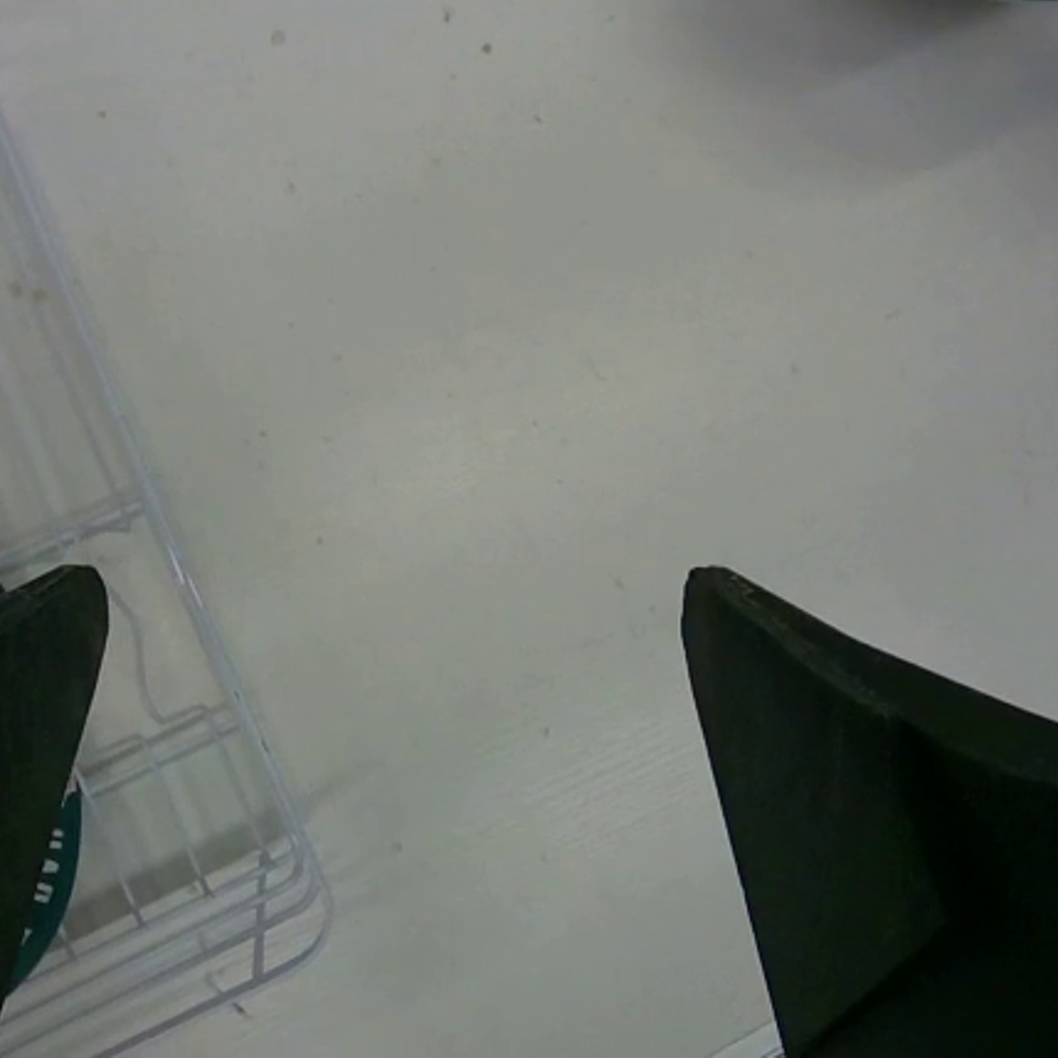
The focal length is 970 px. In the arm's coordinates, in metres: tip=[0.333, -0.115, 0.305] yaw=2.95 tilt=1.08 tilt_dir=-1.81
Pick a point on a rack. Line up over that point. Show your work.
Rack: at (6, 346)
Where the gripper would land: (361, 642)
Error right in the image ≈ -0.169 m
Error up in the image ≈ 0.139 m
Image right, in the arm's axes = (cos(yaw), sin(yaw)) = (cos(2.95), sin(2.95)) = (-0.982, 0.190)
Image up, in the arm's axes = (-sin(yaw), cos(yaw)) = (-0.190, -0.982)
Move = error right × image right + error up × image up = -0.169 × (-0.982, 0.190) + 0.139 × (-0.190, -0.982) = (0.140, -0.169) m
Goal = tip + move = (0.333, -0.115) + (0.140, -0.169) = (0.473, -0.284) m
Distance to move = √(0.140² + (-0.169)²) = 0.219 m
Lined up before moving (within 0.02 m)? 0.219 ≥ 0.02, so no
